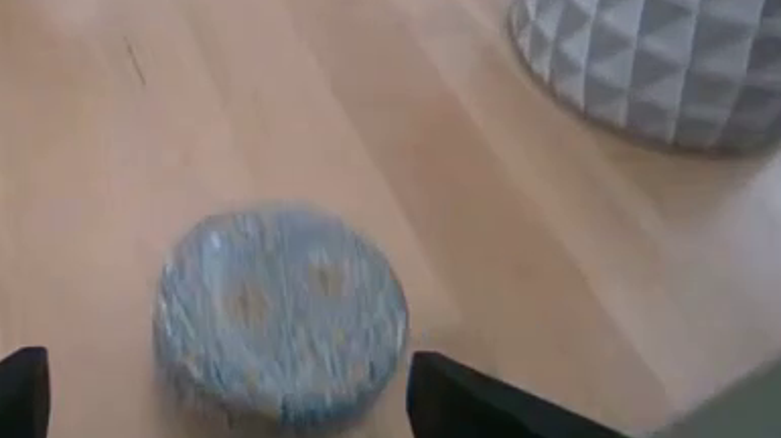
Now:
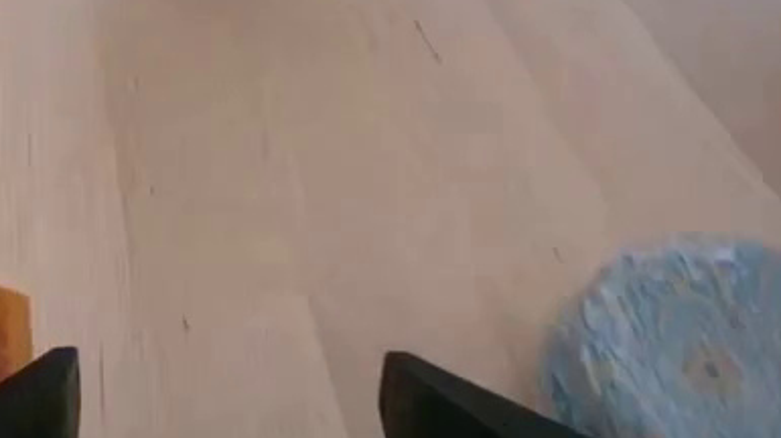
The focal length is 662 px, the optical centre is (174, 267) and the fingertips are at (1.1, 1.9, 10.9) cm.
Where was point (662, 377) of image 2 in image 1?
[206, 310]
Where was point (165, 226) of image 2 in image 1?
out of view
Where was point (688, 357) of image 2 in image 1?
[229, 294]
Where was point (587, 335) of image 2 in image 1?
[162, 281]
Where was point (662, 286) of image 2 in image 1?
[223, 240]
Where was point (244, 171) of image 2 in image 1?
out of view
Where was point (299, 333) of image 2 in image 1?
out of view
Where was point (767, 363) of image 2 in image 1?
[288, 295]
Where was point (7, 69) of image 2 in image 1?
out of view
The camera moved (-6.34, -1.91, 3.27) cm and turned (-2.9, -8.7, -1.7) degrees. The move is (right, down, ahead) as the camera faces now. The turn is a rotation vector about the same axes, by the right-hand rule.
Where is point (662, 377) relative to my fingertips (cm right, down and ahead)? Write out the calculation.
Same point in image 1: (206, 310)
Lens distortion: small
Without the rotation = (206, 310) rotated by (2.9, 8.7, 1.7) degrees = (307, 279)
Disparity in x = 307 - 662 = -355 px
Pixels from centre = 307 - 174 = 133 px
Depth = (focal length * move right - pixels from centre * move ahead) / disparity = (662 * (-6.34) - 133 * 3.27) / (-355) = (-4197.08 - 434.91) / (-355) = -4631.99 / (-355) = 13.0 cm
Right of the camera = (x - centre x) * depth / focal length = (662 - 174) * 13.0 / 662 = 9.6 cm
Down from the camera = (y - centre y) * depth / focal length = (377 - 267) * 13.0 / 662 = 2.2 cm
Offset = (right, down, depth) - fingertips = (9.6, 2.2, 13.0) - (1.1, 1.9, 10.9) = (8.5, 0.3, 2.1) cm
Between the fingers? no
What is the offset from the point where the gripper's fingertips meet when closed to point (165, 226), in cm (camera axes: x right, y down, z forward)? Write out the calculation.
Same point in image 1: out of view, so can't triangulate
Depth ~ 19.9 cm
Right of the camera = (x - centre x) * depth / focal length = (165 - 174) * 19.9 / 662 = -0.3 cm
Down from the camera = (y - centre y) * depth / focal length = (226 - 267) * 19.9 / 662 = -1.2 cm
Offset = (right, down, depth) - fingertips = (-0.3, -1.2, 19.9) - (1.1, 1.9, 10.9) = (-1.4, -3.1, 9.0) cm
Between the fingers? no
